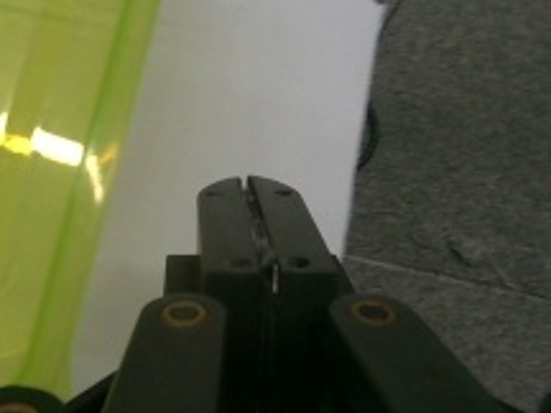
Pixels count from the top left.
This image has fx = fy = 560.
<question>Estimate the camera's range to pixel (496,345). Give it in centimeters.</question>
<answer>I'd estimate 87.0 cm.</answer>
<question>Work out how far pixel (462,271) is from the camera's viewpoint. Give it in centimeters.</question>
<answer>Roughly 88.5 cm.</answer>
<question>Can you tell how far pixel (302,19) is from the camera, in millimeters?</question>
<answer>It's roughly 180 mm from the lens.</answer>
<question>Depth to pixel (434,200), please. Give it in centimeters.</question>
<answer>It's roughly 90.1 cm from the lens.</answer>
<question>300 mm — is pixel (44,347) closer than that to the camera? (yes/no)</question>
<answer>Yes</answer>
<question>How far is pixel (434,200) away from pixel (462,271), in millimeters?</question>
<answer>About 115 mm, straight-line.</answer>
